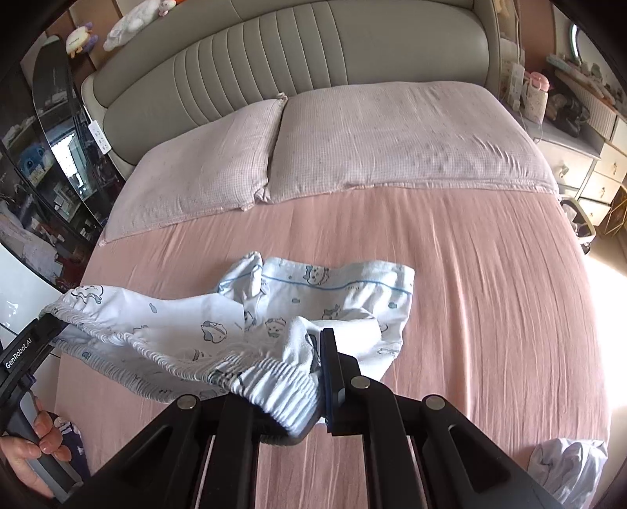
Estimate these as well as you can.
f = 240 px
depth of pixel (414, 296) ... 307 mm
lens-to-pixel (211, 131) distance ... 584 mm
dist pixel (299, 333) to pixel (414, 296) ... 241 mm
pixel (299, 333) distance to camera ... 112 mm
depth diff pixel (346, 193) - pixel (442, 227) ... 88 mm
